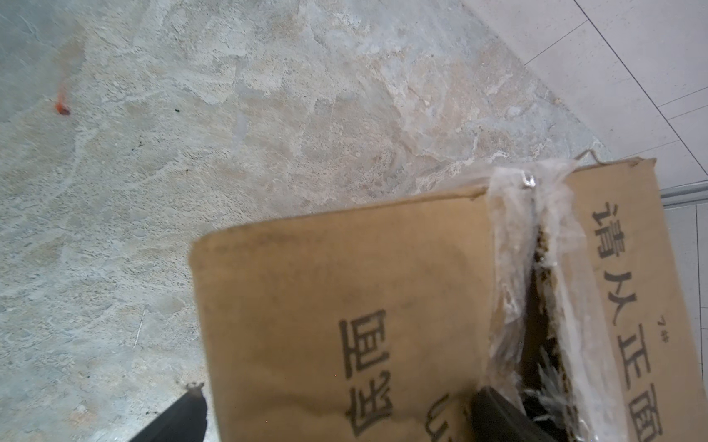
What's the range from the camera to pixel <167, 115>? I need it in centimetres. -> It's about 20.9 centimetres away.
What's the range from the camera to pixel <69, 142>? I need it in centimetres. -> It's about 17.7 centimetres away.
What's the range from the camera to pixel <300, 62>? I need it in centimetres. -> It's about 27.2 centimetres away.
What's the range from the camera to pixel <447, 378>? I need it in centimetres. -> It's about 7.3 centimetres away.
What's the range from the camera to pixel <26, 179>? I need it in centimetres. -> It's about 16.4 centimetres away.
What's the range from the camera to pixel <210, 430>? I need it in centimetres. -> It's about 18.5 centimetres away.
